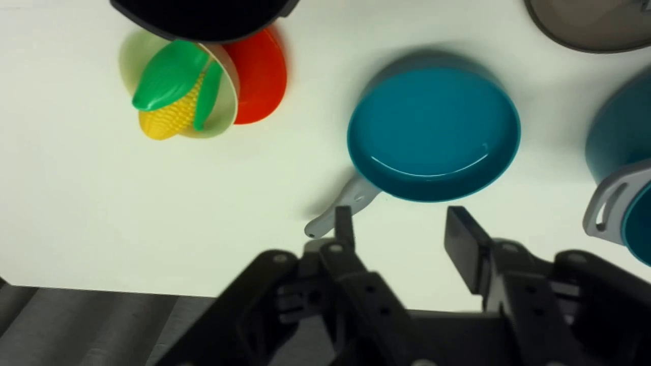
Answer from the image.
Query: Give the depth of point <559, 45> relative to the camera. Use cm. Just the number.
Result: 22.4
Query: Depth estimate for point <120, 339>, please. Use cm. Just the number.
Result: 80.9
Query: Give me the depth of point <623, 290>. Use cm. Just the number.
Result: 10.3
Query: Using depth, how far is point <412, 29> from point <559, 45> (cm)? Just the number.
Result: 8.7
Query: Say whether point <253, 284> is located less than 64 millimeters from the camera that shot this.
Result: No
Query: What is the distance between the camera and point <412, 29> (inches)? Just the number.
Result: 9.1
